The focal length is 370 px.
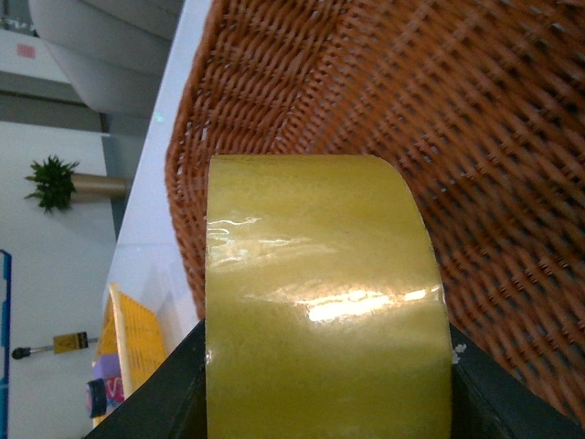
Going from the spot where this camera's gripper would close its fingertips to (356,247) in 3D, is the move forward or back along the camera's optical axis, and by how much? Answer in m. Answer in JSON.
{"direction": "back", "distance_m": 0.023}

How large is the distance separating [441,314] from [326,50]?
173mm

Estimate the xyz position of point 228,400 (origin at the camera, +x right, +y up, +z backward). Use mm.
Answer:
(-12, -32, -67)

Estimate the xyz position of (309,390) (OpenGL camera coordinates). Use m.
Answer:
(0.003, -0.031, -0.068)

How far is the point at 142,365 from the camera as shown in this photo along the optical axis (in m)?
0.44

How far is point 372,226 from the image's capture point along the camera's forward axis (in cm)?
8.1

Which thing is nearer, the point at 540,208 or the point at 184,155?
the point at 540,208

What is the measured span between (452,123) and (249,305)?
0.387 feet

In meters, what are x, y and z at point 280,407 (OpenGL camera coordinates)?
(-0.002, -0.034, -0.067)

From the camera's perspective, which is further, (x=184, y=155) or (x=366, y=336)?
(x=184, y=155)

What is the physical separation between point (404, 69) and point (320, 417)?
0.15 m

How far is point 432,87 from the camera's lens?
0.15 m

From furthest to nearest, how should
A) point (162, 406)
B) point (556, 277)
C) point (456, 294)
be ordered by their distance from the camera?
point (456, 294), point (556, 277), point (162, 406)

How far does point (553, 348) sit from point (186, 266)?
0.19 m

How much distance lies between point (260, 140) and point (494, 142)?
14.4cm

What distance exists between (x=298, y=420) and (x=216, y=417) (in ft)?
0.05

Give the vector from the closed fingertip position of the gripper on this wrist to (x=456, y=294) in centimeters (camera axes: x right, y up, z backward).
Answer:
(5.7, -0.6, -4.4)

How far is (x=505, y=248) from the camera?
5.10 inches

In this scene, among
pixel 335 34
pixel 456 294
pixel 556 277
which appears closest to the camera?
pixel 556 277

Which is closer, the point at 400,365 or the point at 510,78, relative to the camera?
the point at 400,365

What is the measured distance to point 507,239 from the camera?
5.11 inches

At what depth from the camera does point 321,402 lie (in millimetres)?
68

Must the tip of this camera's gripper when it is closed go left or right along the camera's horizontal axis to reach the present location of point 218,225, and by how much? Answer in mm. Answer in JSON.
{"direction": "left", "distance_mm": 24}

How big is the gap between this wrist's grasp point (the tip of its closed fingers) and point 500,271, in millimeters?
75

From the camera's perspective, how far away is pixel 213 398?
66 millimetres

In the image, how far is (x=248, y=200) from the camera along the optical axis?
8.1 centimetres

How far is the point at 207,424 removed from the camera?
0.236 ft
